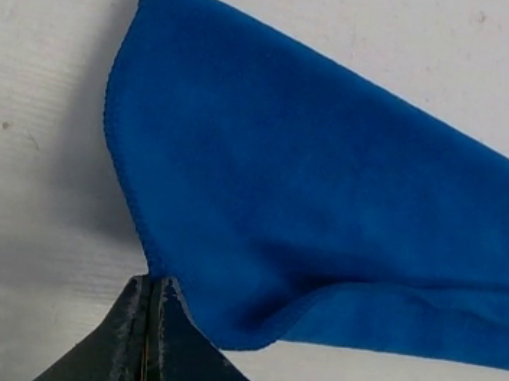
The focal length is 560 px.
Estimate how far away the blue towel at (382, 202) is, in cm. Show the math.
Physical size ~ 13.1 cm
Edge pixels: (307, 341), (429, 116)
Size in the image = sqrt((429 - 307)**2 + (341 - 116)**2) = 256 px
Depth = focal length * physical size / size in the image = 560 * 13.1 / 256 = 28.7 cm
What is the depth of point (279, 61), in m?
0.250
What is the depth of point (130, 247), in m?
0.239
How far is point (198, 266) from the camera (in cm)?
25.1
